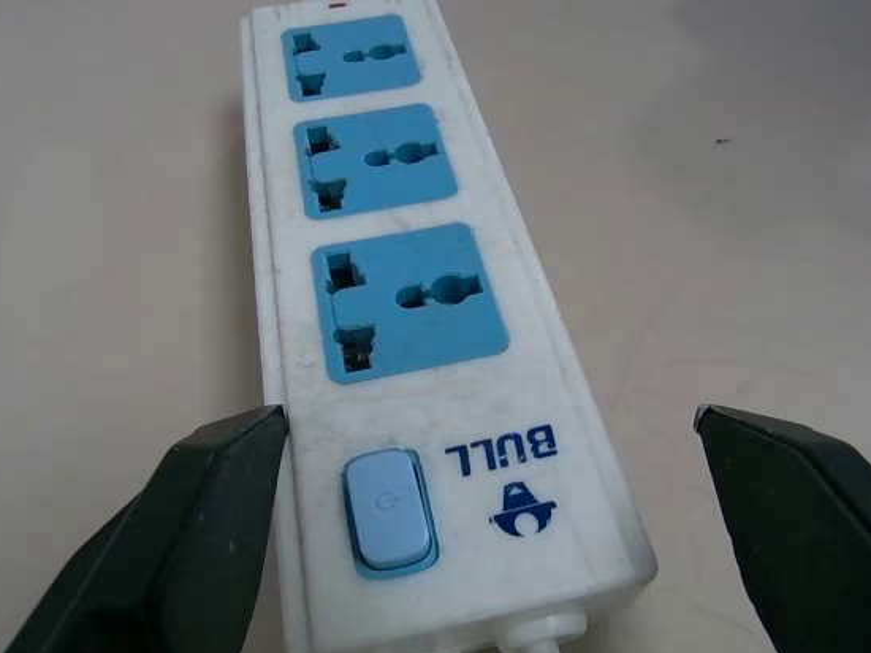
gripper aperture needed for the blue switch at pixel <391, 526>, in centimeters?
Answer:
Around 1.3 centimeters across.
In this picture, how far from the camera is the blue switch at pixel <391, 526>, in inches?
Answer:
3.8 inches from the camera.
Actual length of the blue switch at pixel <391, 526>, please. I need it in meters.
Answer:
0.020 meters or so.
